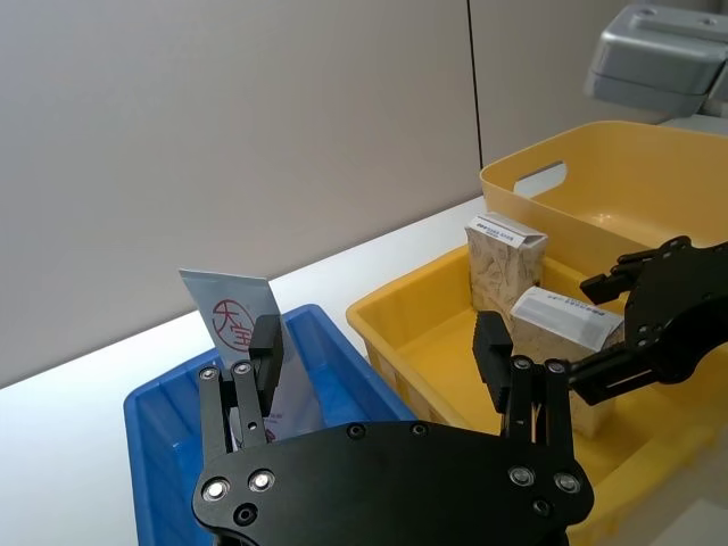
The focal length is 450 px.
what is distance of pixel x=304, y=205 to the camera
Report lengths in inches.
21.9

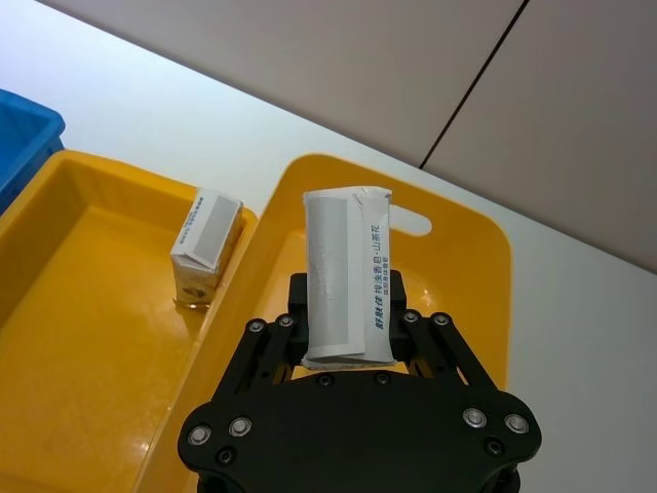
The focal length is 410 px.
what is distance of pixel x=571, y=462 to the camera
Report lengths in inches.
14.7

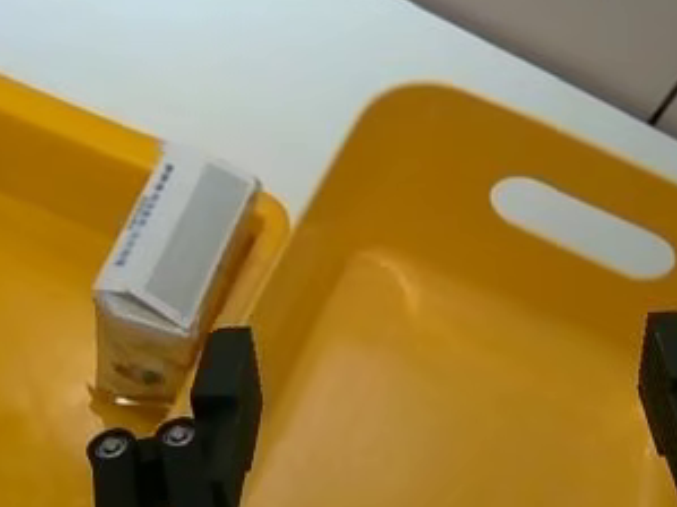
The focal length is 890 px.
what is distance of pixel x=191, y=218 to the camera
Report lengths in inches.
11.4

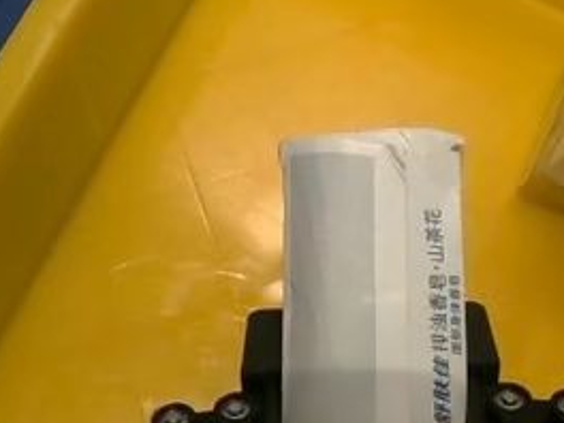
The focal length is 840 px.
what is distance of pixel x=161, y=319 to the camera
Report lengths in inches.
9.3

